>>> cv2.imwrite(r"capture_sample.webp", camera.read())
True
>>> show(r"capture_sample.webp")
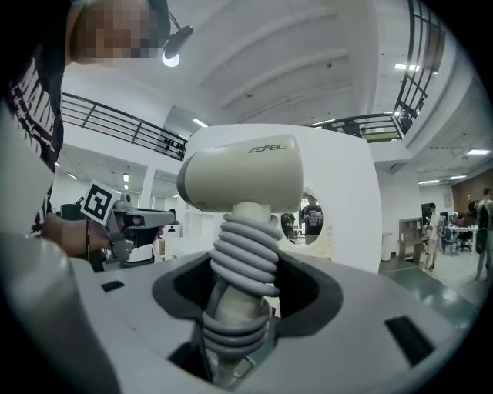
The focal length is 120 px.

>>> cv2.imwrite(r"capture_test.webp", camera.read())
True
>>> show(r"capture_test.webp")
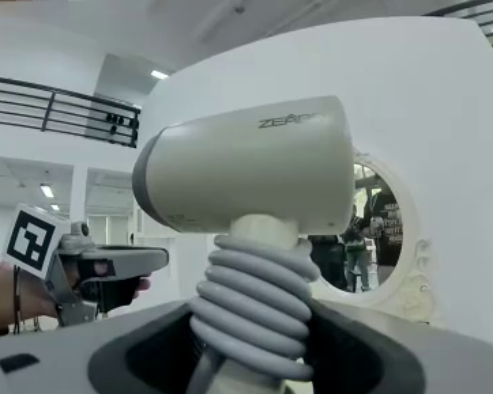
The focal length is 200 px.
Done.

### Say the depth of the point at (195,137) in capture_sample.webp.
It's roughly 300.3 centimetres from the lens.

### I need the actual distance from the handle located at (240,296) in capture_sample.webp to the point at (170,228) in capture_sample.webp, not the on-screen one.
Best guess: 273.2 centimetres.

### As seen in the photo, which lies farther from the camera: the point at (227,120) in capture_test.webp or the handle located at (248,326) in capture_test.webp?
Probably the point at (227,120) in capture_test.webp.

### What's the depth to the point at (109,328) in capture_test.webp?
Looks like 6.3 centimetres.

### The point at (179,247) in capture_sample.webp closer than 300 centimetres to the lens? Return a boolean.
True

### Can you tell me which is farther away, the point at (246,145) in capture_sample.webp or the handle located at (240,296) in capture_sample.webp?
The point at (246,145) in capture_sample.webp is further away.

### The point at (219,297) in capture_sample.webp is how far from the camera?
About 7.3 centimetres from the camera.

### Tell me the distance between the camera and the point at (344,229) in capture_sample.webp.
It's roughly 85.9 centimetres from the lens.

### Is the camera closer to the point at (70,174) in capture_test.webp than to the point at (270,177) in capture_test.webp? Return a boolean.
False

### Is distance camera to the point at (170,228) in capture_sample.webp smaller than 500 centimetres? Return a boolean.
True

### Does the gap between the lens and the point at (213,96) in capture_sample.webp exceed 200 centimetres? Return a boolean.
True

